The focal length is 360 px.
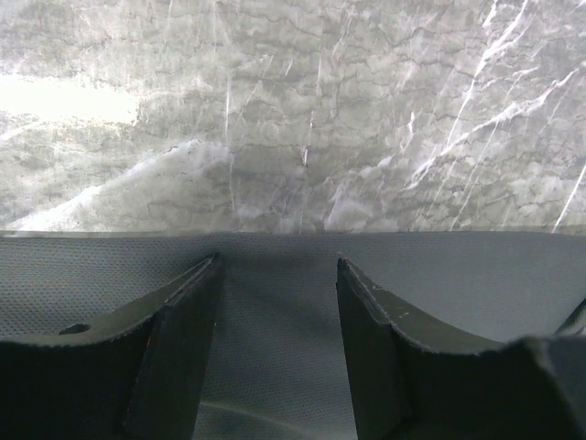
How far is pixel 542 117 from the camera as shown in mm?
202

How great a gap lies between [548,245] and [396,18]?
0.547 ft

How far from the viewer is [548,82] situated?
0.653 ft

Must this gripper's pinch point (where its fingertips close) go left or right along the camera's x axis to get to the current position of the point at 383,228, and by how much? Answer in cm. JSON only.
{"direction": "right", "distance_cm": 5.1}

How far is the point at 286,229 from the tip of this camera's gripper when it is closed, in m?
0.019

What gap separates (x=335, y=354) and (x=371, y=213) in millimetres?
75

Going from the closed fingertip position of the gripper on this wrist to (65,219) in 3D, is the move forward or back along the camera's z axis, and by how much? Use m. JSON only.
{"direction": "back", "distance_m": 0.018}

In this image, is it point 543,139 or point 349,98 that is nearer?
point 349,98

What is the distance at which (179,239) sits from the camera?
145 mm

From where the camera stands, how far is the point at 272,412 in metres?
0.177

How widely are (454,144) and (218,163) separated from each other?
4.78 inches

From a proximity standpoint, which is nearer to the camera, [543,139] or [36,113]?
[36,113]

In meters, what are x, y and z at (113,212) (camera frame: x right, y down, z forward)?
(-0.068, -0.004, 0.136)

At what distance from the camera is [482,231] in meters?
0.202

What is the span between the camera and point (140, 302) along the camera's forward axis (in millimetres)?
94

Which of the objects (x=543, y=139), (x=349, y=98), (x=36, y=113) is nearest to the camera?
(x=36, y=113)

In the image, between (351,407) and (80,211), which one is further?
(351,407)

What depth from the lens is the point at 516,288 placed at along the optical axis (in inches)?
8.68

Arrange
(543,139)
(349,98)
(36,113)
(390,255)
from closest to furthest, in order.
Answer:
(36,113), (349,98), (390,255), (543,139)

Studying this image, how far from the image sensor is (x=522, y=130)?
198mm

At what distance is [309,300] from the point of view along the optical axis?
0.565 feet

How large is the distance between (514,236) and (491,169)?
0.152 feet

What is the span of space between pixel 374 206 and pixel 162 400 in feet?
0.409

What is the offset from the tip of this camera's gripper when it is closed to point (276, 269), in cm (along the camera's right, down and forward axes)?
(-0.1, 0.3, 1.2)

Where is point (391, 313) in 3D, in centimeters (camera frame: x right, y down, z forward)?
(2.5, 2.2, 8.9)

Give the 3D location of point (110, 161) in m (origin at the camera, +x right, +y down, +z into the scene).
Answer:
(-0.068, -0.023, 0.133)

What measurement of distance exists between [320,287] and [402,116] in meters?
0.091
